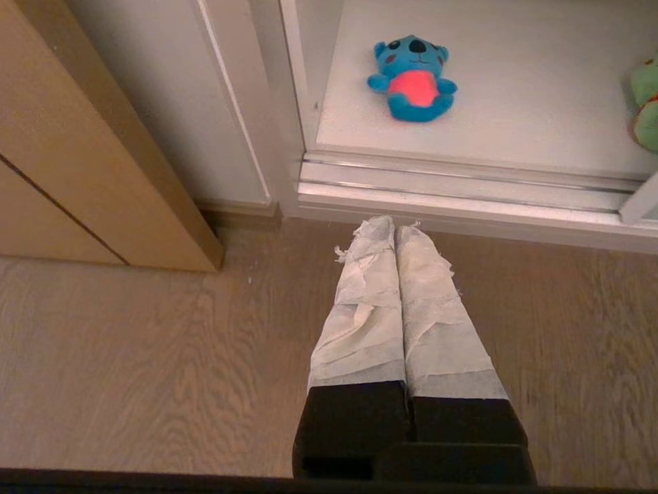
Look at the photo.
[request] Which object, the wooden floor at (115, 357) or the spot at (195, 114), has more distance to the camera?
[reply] the wooden floor at (115, 357)
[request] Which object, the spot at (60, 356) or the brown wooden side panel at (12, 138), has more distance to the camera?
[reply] the spot at (60, 356)
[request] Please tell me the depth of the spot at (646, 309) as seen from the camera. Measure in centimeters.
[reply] 72.1cm
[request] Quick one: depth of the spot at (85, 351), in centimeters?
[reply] 74.6cm
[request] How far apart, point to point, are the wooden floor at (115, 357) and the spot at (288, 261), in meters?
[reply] 0.323m
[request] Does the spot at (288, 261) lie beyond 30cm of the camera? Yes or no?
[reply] yes
